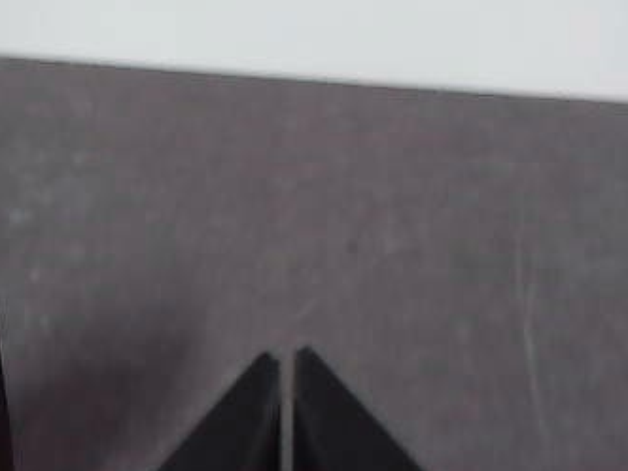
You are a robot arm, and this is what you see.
Give the 3D distance separating the spot at [454, 4] and the spot at [437, 67]. A rough figure will do.
2 in
Give the 3D distance separating the spot at [248, 290] and the spot at [496, 87]. A rough figure will do.
15 in
Give the 3D distance separating the spot at [411, 224] and the spot at [292, 4]. A rough figure will do.
11 in
From where the camera sits, does the spot at [437, 67] lie nearer than the spot at [248, 290]?
no
What is the distance between the camera and the spot at [411, 224]? A rough figure will do.
20 in
If I'm looking through this camera, how far away is the spot at [362, 19]? A rough figure will do.
28 in
What's the distance to the spot at [496, 87] from the camera position? A rough figure will do.
29 in
Tell me the distance from the viewpoint to the spot at [454, 4]. A rough figure will do.
27 in
